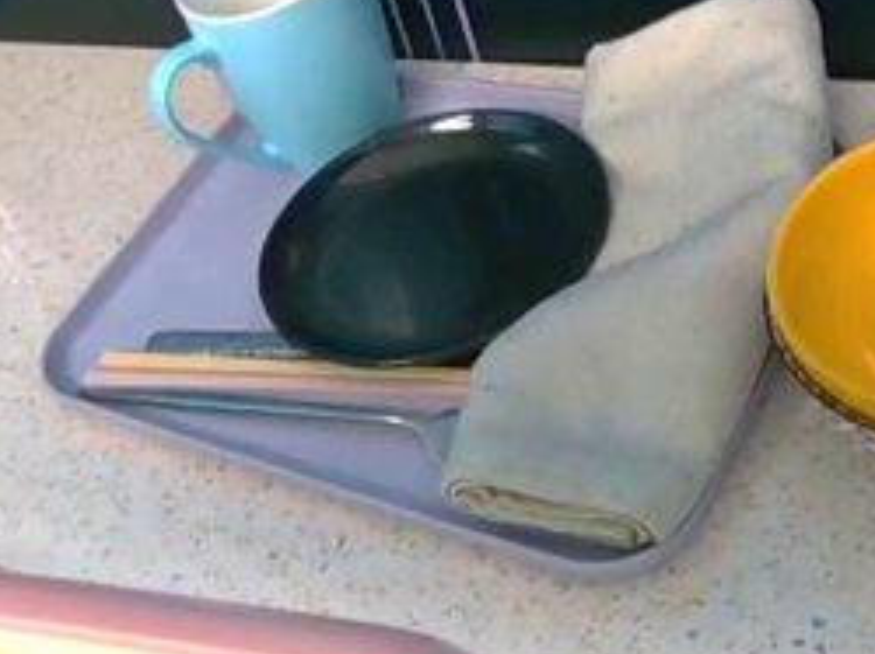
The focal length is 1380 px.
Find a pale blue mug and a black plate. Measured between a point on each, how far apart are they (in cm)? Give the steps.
Pale blue mug: pixel (292, 36), depth ≈ 57.4 cm
Black plate: pixel (435, 229), depth ≈ 57.5 cm
Gap across the image ≈ 10.0 cm
Depth gap = 57.5 - 57.4 = 0.1 cm
Total distance = √(gap across the image² + depth gap²) = √(10.0² + 0.1²) = 10.0 cm
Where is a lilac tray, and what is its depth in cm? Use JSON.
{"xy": [120, 316], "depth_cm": 62.2}
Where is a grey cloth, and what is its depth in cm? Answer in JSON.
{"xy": [656, 260], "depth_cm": 48.7}
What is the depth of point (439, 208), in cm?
58.2
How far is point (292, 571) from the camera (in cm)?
50.4
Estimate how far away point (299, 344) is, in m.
0.549
